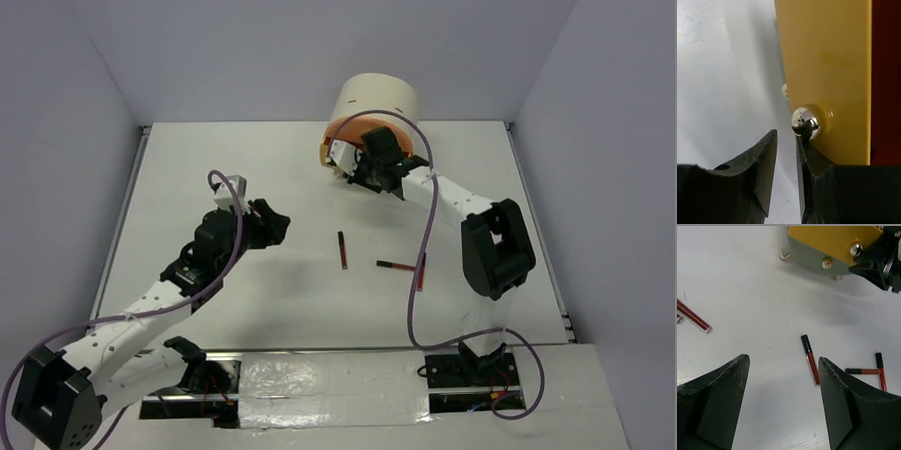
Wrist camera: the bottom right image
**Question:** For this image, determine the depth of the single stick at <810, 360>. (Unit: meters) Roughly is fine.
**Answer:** 0.36 m

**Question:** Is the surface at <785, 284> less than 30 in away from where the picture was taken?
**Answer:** yes

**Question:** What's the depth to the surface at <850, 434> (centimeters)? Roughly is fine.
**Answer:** 7 cm

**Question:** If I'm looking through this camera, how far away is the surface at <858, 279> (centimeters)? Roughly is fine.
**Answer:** 52 cm

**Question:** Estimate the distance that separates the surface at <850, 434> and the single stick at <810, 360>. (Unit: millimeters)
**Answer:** 289 mm

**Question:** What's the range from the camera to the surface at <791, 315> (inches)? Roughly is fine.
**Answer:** 15 in

